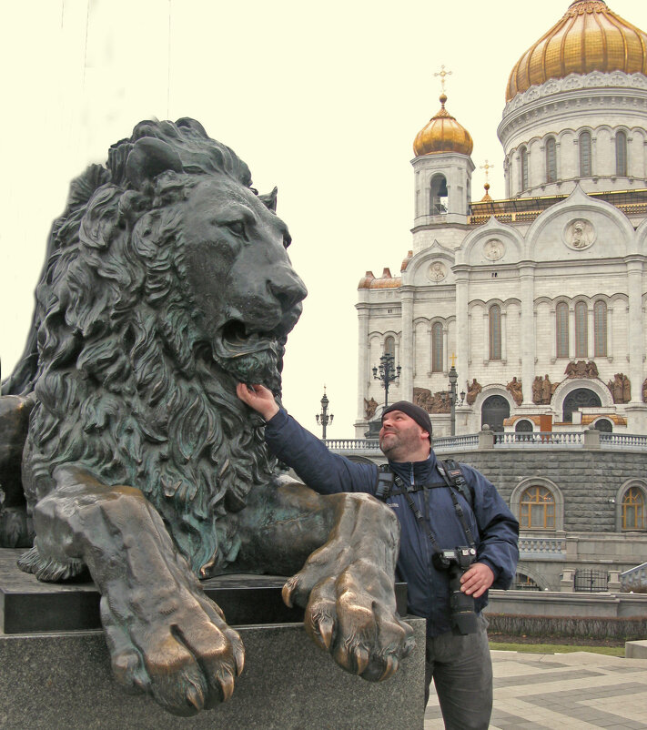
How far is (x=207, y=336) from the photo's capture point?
2322mm

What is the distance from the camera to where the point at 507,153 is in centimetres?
5553

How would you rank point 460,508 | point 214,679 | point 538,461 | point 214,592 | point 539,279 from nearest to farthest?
point 214,679
point 214,592
point 460,508
point 538,461
point 539,279

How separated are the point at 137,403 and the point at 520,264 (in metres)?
45.4

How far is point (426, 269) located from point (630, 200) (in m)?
12.8

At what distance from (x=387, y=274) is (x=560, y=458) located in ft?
89.1

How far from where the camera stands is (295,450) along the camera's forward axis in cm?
251

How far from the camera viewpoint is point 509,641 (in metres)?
12.1

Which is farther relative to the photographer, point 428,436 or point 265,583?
point 428,436

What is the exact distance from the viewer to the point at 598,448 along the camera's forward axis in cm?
2802

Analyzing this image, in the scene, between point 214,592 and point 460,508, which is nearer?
point 214,592

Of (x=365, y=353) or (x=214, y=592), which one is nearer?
(x=214, y=592)

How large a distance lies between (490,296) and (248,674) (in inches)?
1816

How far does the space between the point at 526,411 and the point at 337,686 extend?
1701 inches

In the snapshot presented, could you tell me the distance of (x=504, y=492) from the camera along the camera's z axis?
2831 cm

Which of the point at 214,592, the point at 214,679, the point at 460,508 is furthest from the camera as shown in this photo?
the point at 460,508

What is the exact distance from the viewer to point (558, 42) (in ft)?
171

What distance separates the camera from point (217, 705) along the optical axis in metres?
1.79

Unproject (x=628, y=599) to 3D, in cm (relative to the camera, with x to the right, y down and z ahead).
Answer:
(522, 401, 1387)

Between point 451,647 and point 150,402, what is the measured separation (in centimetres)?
158

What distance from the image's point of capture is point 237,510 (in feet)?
7.88

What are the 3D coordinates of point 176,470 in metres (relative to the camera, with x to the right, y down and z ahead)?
(-0.41, 0.30, 2.28)

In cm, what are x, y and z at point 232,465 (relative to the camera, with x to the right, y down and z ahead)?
(-27, 29, 237)
